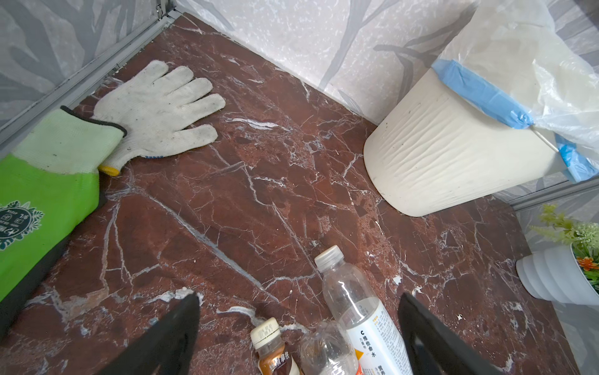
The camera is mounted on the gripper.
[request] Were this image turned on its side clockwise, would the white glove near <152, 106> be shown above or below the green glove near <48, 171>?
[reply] Below.
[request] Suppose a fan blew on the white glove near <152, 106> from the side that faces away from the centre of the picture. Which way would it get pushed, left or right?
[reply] Right.
